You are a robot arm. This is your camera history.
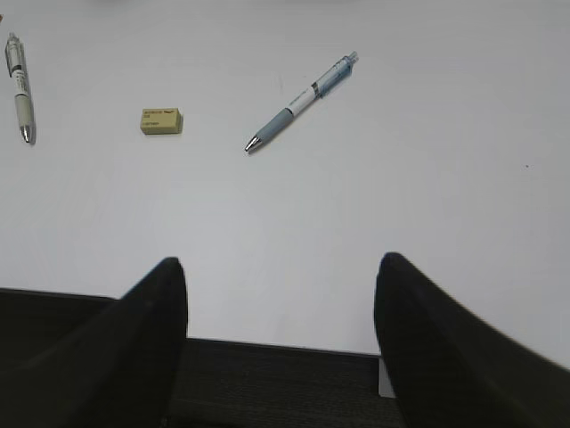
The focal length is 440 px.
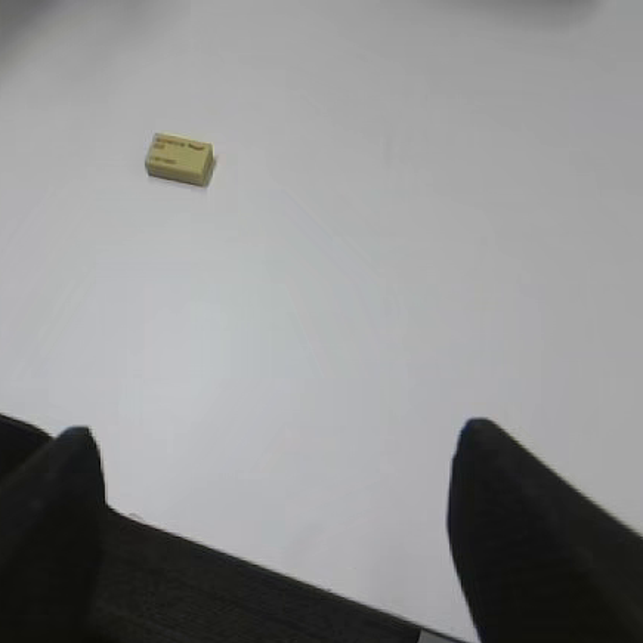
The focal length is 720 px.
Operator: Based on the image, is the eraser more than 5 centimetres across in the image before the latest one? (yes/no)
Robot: no
